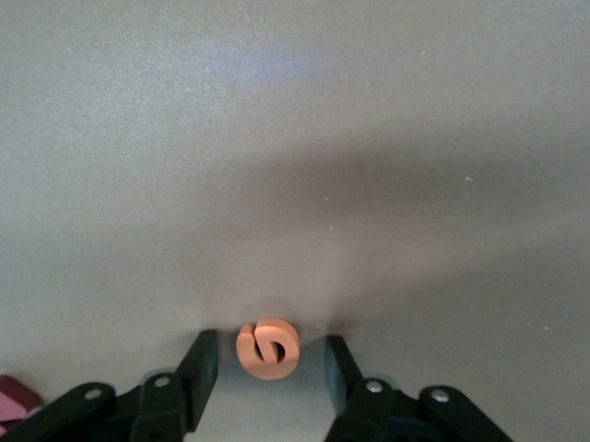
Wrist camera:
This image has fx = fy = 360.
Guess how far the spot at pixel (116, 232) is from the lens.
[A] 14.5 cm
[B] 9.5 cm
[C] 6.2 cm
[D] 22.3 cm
A
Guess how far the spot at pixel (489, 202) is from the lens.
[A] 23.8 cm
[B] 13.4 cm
B
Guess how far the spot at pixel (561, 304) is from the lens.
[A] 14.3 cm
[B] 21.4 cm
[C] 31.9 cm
A
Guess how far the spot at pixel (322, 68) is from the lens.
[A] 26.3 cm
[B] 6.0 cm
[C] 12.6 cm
C
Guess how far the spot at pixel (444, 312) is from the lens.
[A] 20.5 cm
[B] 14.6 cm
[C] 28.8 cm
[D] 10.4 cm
B
